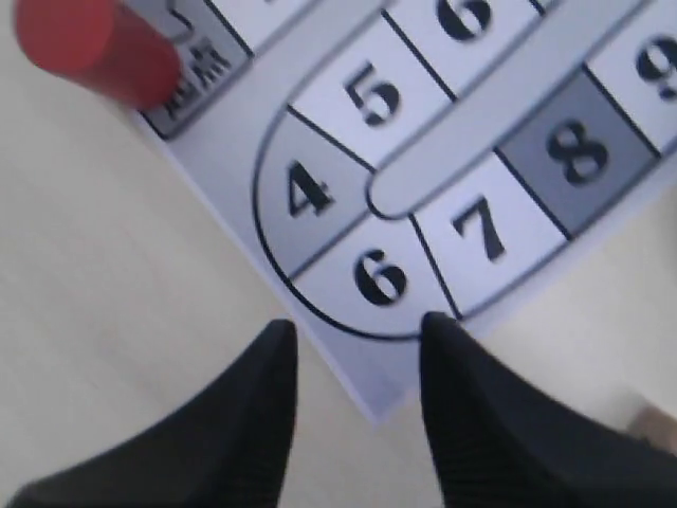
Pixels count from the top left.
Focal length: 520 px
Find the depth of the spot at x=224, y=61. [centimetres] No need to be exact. About 22 centimetres.
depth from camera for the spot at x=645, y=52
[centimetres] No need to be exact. About 21 centimetres.
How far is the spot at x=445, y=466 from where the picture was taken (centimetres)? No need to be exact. About 10 centimetres.
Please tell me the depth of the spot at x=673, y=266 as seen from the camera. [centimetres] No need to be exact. About 21 centimetres.
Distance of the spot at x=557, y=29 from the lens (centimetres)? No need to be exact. About 21 centimetres.
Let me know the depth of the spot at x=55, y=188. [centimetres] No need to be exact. About 23 centimetres.
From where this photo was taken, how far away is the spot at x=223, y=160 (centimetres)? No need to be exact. About 22 centimetres.
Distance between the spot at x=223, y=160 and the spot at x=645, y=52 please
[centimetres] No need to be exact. About 17 centimetres.
